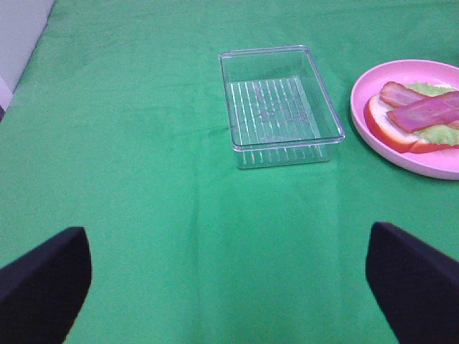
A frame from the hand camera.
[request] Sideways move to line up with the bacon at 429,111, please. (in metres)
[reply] For the bacon at 429,111: 0.264 metres to the right.
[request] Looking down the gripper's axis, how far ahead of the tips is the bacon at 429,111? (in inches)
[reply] Roughly 13.6 inches.
